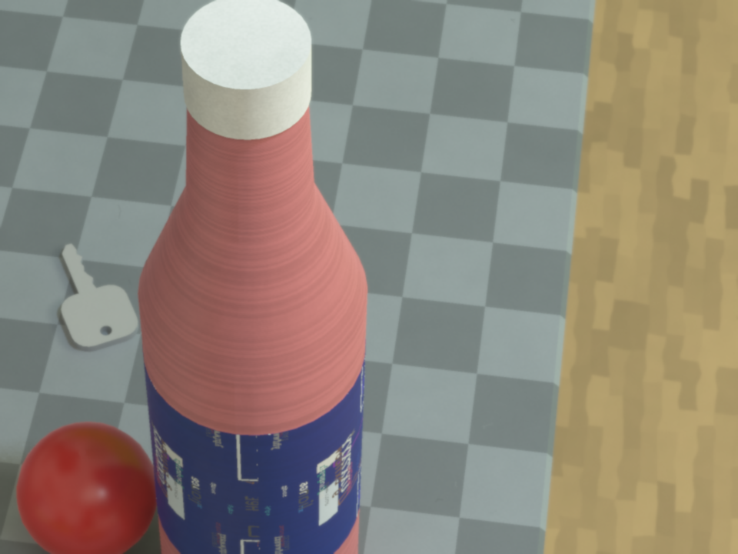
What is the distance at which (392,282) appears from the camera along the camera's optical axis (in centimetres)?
77.4

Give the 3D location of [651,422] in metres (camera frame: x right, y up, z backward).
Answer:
(0.184, -0.095, -1.485)

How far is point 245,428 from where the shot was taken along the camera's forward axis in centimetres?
59.3

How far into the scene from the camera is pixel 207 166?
0.54 metres

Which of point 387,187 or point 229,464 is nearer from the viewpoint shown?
point 229,464

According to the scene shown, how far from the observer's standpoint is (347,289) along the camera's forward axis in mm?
582

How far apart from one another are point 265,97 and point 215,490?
143mm

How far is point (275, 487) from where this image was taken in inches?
24.25

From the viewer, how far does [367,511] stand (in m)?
0.72

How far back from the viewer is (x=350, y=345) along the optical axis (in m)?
0.59

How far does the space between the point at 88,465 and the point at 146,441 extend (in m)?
0.06

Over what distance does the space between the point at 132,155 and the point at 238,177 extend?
0.28 metres

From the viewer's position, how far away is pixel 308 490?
624mm

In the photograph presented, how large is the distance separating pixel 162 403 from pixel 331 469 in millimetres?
52

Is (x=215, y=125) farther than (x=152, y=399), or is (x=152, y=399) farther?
(x=152, y=399)

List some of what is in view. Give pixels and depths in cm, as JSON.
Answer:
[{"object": "ball", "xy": [87, 490], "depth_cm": 67.3}]

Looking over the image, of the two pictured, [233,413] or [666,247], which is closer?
[233,413]

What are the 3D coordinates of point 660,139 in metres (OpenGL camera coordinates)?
(0.210, 0.099, -1.639)
